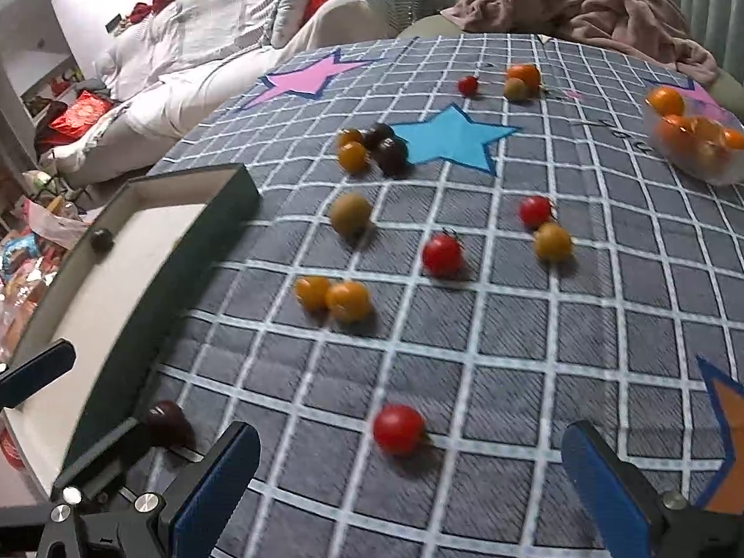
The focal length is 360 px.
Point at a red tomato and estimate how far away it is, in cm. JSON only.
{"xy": [398, 428], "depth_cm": 14.2}
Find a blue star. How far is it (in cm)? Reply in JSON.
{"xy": [453, 138], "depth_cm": 27.5}
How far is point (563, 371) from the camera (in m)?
0.16
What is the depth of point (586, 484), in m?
0.09
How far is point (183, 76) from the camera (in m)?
1.12
